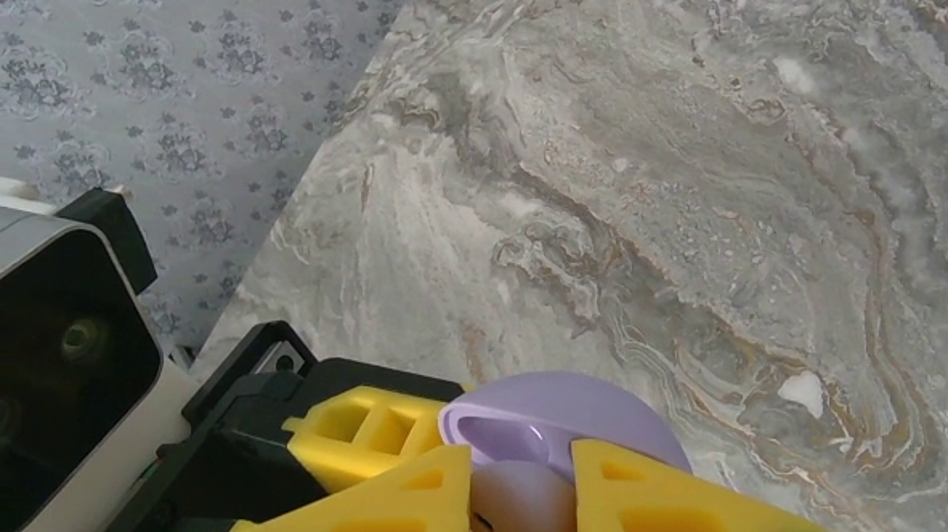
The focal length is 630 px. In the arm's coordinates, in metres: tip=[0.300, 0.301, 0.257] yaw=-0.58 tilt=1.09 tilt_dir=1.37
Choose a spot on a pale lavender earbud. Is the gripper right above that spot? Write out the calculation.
Pale lavender earbud: at (517, 513)
Where the gripper would land: (522, 474)
Offset right in the picture: about 0.001 m
Offset up in the picture: about -0.005 m
Picture right, in the arm's axes = (cos(yaw), sin(yaw)) = (cos(-0.58), sin(-0.58)) = (0.836, -0.548)
Picture up, in the arm's axes = (-sin(yaw), cos(yaw)) = (0.548, 0.836)
Move = offset right * picture right + offset up * picture up = 0.001 * (0.836, -0.548) + (-0.005) * (0.548, 0.836) = (-0.002, -0.005) m
New position = tip + move = (0.300, 0.301) + (-0.002, -0.005) = (0.298, 0.296) m
Length of the move = sqrt((-0.002)^2 + (-0.005)^2) = 0.005 m
Lined up (within 0.02 m)? 0.005 < 0.02, so yes
